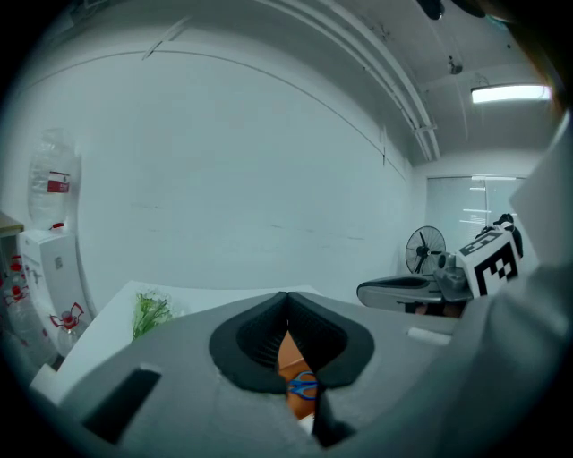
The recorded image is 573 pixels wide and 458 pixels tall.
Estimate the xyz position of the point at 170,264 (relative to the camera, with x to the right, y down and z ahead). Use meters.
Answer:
(-0.605, 0.191, 0.561)

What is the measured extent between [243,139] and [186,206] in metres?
0.479

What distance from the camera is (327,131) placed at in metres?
0.931

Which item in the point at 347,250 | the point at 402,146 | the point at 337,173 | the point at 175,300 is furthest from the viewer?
the point at 402,146

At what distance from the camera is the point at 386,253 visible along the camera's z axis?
62.76 inches

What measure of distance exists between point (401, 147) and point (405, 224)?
135.8 cm

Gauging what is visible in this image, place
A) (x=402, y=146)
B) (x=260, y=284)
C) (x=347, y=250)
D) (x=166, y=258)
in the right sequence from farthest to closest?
(x=402, y=146) > (x=347, y=250) > (x=260, y=284) > (x=166, y=258)

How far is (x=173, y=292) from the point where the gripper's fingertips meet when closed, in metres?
0.572

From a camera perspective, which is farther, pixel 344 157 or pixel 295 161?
pixel 344 157

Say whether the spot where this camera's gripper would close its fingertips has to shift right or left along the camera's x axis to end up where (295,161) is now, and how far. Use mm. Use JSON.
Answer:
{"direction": "right", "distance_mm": 43}

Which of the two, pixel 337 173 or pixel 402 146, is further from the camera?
pixel 402 146

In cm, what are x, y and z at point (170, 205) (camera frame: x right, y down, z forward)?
(-57.4, -11.0, 54.1)

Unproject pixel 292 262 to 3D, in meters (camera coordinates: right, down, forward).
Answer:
(0.035, 0.238, 0.899)

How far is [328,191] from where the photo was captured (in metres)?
0.983

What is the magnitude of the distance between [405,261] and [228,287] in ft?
9.657

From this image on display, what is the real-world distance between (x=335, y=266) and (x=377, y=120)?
1947 mm

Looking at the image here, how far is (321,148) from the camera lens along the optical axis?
91.9 cm

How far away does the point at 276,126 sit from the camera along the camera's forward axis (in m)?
0.742

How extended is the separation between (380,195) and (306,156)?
3.594 feet

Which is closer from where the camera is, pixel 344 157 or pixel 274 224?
pixel 274 224

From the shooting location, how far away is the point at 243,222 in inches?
28.58

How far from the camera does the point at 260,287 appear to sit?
808mm

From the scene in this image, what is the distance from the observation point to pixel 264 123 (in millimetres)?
706

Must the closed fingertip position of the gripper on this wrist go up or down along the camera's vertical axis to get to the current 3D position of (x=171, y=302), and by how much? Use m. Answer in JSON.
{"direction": "down", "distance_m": 0.161}

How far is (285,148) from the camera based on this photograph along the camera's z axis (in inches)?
31.09

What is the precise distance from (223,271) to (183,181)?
0.522m

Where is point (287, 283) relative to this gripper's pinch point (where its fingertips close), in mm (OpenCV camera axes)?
(-3, 334, 790)
